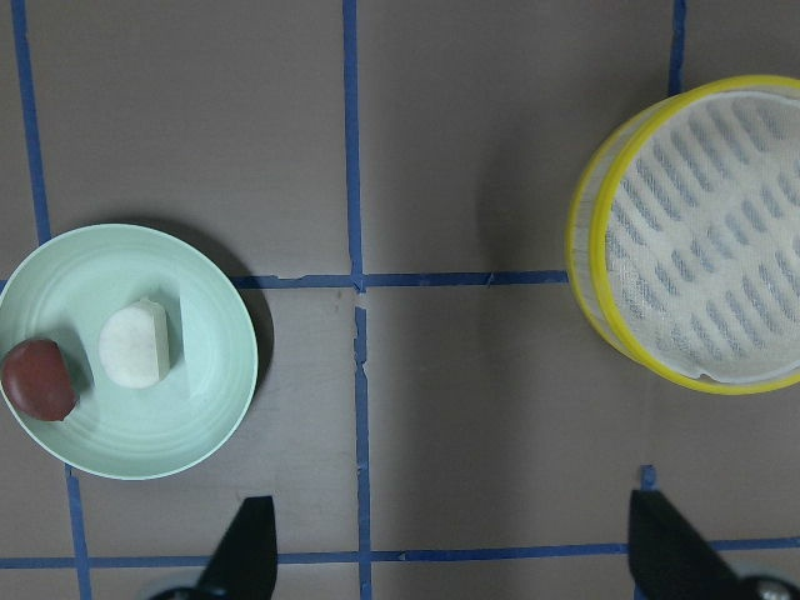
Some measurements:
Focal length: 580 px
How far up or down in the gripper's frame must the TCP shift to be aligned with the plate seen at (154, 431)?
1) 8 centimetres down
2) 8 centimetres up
1

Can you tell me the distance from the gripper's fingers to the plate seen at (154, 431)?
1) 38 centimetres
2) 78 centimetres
1

